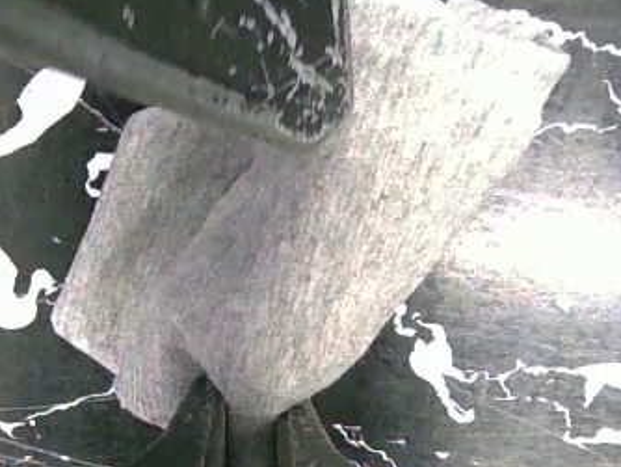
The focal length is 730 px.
Q: Depth to the surface at (112, 136), please.
A: Approx. 165 millimetres
Q: Camera distance of the surface at (157, 43)?
A: Approx. 69 millimetres
Q: For the surface at (23, 280) and the surface at (343, 326), how much farther from the camera is the first?
A: Approx. 45 millimetres
Q: Tell me the distance from the viewpoint to the surface at (614, 186).
A: Approx. 157 millimetres
Q: Next, the distance between the surface at (112, 136) and the surface at (157, 43).
A: Approx. 102 millimetres
Q: Range to the surface at (357, 306)?
A: Approx. 121 millimetres
Q: Range to the surface at (534, 311)?
A: Approx. 157 millimetres
